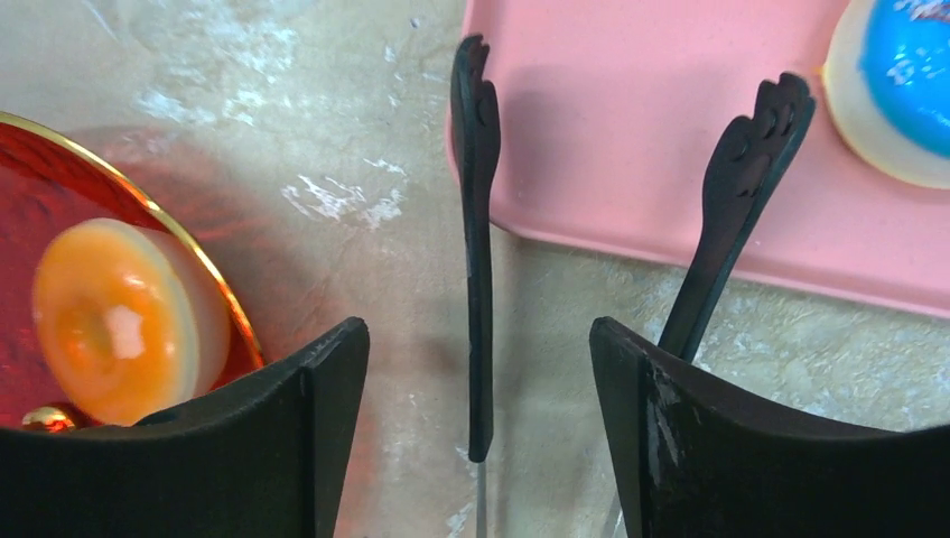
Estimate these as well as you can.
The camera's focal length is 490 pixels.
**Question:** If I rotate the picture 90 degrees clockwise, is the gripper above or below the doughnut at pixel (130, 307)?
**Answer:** below

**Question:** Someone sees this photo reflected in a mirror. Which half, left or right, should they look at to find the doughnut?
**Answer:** right

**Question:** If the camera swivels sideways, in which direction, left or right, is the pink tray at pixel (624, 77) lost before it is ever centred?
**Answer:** left

